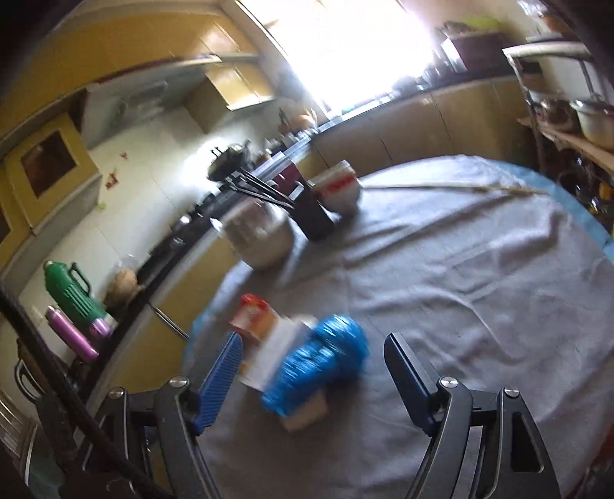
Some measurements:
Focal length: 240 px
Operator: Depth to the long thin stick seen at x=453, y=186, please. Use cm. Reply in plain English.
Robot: The long thin stick seen at x=453, y=186 sits about 40.0 centimeters away.
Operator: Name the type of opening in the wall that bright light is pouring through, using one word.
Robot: Window
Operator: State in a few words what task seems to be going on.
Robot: Picking up items from a table
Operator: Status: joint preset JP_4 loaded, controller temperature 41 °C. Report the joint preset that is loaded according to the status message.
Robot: The loaded joint preset is JP_4.
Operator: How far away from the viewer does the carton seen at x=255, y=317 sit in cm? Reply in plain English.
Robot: 29.9 centimeters.
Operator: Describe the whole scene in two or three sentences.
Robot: A two-fingered gripper reaches over a table covered with a grey cloth in a kitchen. Several items sit on the table, including a crumpled blue plastic item, bowls and a dark container holding sticks. Yellowish cabinets, a cluttered counter and a bright window are in the background.
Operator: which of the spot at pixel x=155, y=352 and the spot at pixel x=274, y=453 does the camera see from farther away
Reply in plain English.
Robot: The farther one is the spot at pixel x=155, y=352.
